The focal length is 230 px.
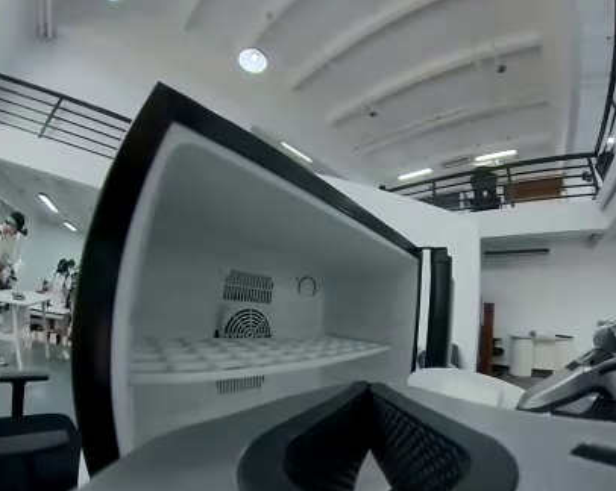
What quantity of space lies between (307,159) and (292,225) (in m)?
5.675

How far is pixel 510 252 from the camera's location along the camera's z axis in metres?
2.980

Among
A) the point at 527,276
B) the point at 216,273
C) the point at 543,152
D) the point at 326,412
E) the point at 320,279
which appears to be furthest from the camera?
the point at 543,152

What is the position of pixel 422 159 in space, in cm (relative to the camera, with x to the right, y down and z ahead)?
(310.8, -253.4, 579.8)

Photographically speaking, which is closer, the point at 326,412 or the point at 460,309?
the point at 326,412

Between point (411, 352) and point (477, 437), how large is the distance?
32.8cm

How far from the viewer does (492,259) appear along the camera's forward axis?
320.9 centimetres

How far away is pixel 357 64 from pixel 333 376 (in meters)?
5.486

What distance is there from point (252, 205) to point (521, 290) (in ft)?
14.641

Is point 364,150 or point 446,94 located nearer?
point 446,94

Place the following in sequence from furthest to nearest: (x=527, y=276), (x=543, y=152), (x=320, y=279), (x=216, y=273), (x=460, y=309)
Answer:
(x=543, y=152) → (x=527, y=276) → (x=460, y=309) → (x=320, y=279) → (x=216, y=273)

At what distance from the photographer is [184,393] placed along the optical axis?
298mm

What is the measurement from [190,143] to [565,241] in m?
4.856

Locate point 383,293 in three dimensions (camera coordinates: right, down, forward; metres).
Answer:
(0.133, 0.086, 0.389)

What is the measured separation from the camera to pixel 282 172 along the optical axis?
0.188 metres

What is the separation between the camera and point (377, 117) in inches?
201.53

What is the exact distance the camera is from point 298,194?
20.0 cm

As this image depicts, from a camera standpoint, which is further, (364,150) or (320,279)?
(364,150)

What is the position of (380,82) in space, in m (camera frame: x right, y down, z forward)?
(1.352, -3.591, 4.321)

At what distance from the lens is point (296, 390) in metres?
0.419

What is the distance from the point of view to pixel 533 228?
2237mm

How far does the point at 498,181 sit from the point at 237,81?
5378mm

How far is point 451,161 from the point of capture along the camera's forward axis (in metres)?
5.138
